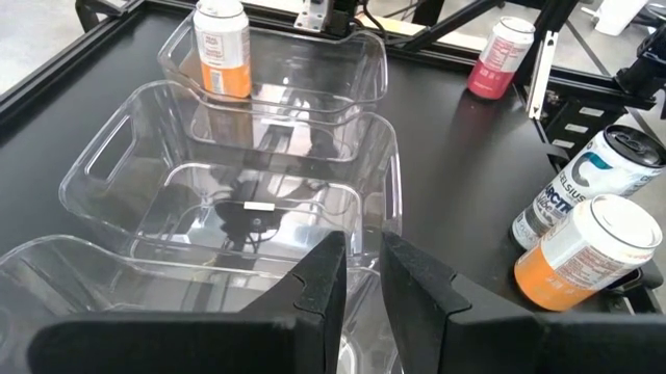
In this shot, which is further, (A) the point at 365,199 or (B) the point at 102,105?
(B) the point at 102,105

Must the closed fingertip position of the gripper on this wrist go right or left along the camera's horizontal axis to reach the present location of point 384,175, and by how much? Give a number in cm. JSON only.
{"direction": "right", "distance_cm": 3.7}

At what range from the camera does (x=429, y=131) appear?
515 mm

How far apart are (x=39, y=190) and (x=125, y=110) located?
6.09 inches

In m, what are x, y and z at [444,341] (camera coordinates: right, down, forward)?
(0.020, 0.028, 0.063)

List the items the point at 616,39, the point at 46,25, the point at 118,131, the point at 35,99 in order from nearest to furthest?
1. the point at 118,131
2. the point at 35,99
3. the point at 46,25
4. the point at 616,39

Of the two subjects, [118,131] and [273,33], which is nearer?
[118,131]

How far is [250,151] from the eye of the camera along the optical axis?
42.8cm

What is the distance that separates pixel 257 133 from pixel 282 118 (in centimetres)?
4.6

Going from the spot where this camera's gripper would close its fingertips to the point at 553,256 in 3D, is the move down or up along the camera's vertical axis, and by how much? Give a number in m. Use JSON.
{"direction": "down", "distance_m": 0.042}

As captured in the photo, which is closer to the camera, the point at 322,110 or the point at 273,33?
the point at 322,110

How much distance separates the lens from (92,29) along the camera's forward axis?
1.772 ft

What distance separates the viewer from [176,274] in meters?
0.312

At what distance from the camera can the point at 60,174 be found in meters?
0.373

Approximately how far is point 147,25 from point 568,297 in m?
0.734

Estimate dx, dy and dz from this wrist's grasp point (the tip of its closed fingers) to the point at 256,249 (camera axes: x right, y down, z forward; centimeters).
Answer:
(-9.1, 4.2, 23.3)

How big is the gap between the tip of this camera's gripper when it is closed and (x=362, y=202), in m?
0.294

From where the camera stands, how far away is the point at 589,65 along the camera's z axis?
2839mm

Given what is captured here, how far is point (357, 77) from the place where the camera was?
574mm

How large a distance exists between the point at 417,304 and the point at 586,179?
1.049 ft

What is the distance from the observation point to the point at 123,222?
0.312 meters

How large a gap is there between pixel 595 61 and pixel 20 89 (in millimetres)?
3748

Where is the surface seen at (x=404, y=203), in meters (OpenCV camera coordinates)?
(0.084, 0.016, 0.412)

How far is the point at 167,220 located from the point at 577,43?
3963 millimetres

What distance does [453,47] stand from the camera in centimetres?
66.9

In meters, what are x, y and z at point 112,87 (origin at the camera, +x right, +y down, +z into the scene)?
(-0.317, -0.146, 0.475)

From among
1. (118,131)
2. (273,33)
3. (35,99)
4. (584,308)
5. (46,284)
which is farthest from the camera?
(273,33)
